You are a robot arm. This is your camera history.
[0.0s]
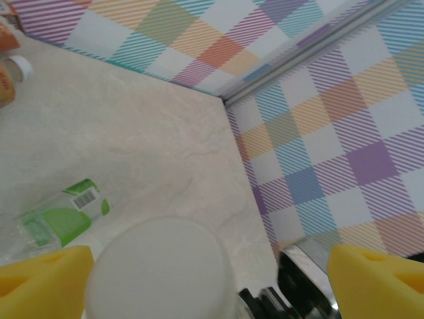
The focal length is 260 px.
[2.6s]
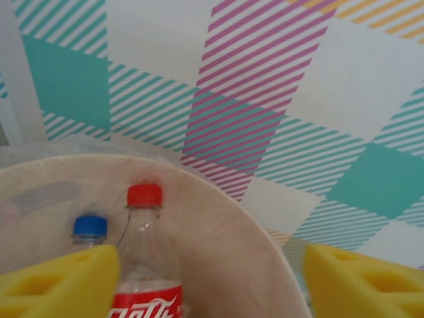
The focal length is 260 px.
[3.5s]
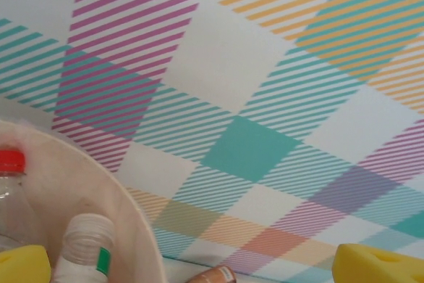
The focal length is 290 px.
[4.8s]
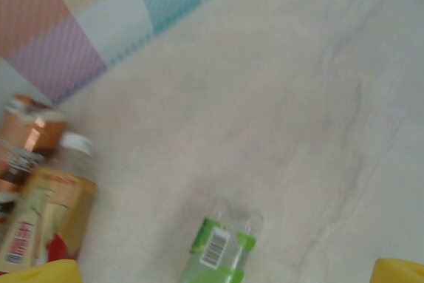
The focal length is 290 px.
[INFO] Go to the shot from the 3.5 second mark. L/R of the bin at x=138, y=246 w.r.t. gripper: left
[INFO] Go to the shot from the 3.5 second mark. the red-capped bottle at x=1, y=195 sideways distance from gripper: left by 5.8 inches
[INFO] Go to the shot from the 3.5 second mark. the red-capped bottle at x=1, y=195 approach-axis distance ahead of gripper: 4.6 inches
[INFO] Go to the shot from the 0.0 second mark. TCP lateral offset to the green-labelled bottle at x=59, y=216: left by 6.4 inches
